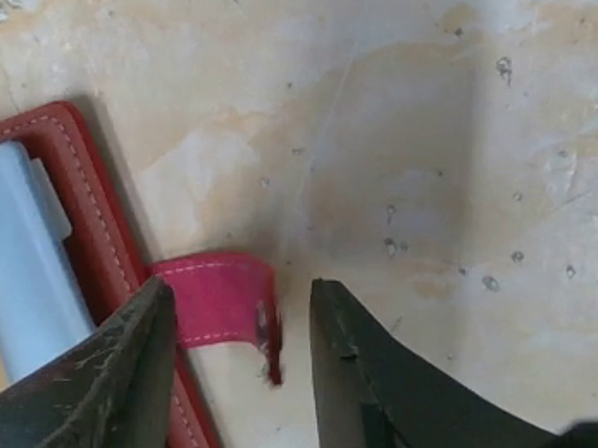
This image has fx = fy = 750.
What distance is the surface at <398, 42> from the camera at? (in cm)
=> 14.2 centimetres
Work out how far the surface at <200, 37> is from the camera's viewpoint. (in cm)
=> 15.1 centimetres
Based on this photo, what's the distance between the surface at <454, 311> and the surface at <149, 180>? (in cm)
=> 7.1 centimetres
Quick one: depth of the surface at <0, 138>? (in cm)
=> 16.4 centimetres
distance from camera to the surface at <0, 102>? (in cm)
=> 16.7 centimetres
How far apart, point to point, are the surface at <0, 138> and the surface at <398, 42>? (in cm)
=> 9.0 centimetres
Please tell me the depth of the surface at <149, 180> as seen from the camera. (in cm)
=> 16.4 centimetres
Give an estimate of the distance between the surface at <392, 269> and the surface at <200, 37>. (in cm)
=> 6.2 centimetres
